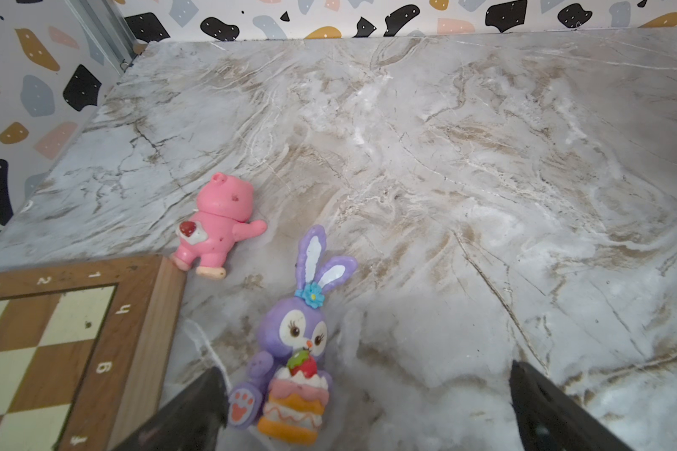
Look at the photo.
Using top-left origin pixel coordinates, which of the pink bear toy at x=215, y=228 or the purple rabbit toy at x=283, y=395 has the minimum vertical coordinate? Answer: The pink bear toy
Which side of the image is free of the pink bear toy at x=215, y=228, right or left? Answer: Right
